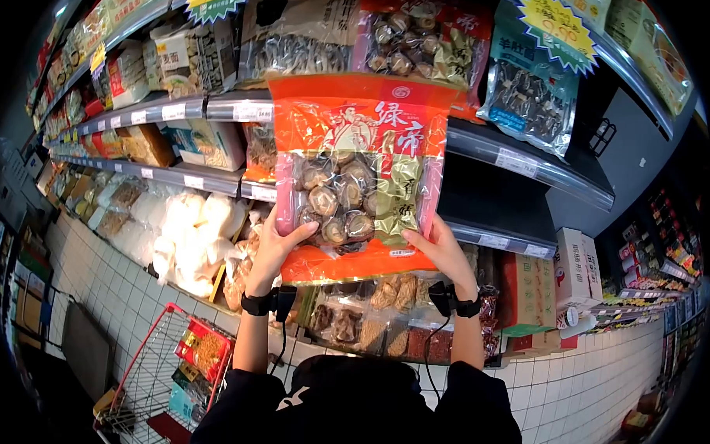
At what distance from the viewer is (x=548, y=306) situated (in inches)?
26.01

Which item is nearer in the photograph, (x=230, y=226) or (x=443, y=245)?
(x=443, y=245)

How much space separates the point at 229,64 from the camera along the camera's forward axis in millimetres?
376

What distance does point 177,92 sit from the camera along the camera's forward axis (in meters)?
0.380

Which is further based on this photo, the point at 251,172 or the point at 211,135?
the point at 251,172

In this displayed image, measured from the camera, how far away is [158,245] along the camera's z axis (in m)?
0.703

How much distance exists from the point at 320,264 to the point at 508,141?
393 mm

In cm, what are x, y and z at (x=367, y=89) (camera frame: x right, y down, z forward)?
(1.9, -19.4, 31.6)

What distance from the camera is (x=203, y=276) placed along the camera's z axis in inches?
29.78

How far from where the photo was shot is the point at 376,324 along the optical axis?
2.463 feet

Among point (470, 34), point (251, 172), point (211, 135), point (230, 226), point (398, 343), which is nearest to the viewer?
point (470, 34)

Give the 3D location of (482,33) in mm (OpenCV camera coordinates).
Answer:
(238, -348, 294)

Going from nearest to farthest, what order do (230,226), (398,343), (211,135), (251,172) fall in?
(211,135), (251,172), (398,343), (230,226)

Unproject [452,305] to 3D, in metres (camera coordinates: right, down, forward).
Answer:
(0.171, 0.147, 0.379)

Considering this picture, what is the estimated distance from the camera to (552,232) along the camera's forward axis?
0.613m

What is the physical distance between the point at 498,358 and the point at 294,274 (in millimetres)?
760

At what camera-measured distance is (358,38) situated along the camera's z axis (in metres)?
0.346

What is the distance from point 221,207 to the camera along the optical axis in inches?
30.77

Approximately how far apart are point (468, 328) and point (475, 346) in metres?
0.049

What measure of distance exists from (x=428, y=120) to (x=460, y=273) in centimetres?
23.6

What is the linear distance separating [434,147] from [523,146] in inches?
7.45

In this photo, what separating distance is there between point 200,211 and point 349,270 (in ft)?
2.316

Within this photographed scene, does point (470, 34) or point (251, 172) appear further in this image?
point (251, 172)
